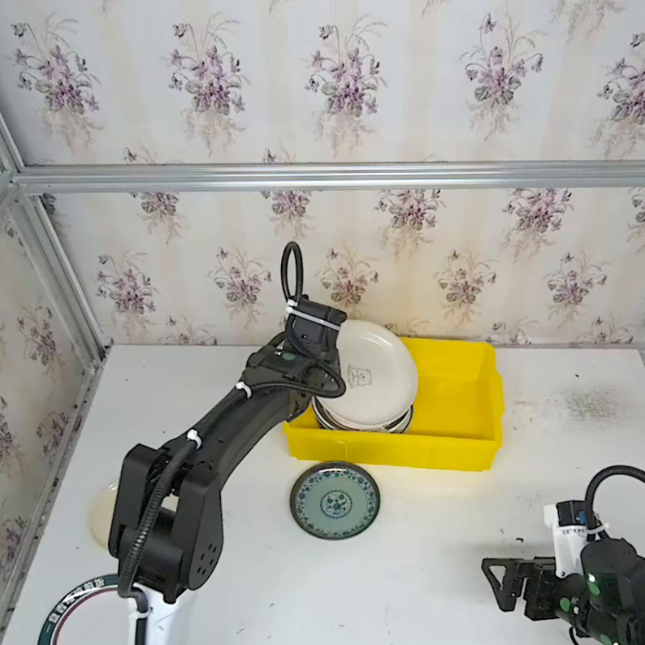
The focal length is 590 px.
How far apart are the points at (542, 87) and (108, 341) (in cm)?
94.8
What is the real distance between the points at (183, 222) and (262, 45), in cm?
34.4
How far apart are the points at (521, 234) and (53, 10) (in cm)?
82.6
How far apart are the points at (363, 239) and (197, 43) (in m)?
0.41
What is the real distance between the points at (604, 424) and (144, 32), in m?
1.01
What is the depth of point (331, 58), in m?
0.90
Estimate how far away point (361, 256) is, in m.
1.15
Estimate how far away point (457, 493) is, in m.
1.01
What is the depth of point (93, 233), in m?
1.11
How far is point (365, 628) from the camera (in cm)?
86.7
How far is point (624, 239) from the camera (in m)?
1.12
